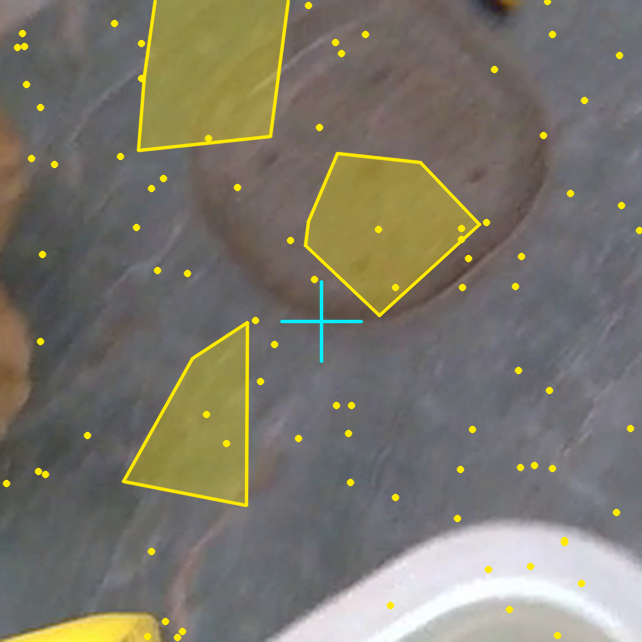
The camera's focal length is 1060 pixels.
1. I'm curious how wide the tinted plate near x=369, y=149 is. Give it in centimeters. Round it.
Looks like 15 cm.
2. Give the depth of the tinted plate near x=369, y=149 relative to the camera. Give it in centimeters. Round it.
It's about 46 cm away.
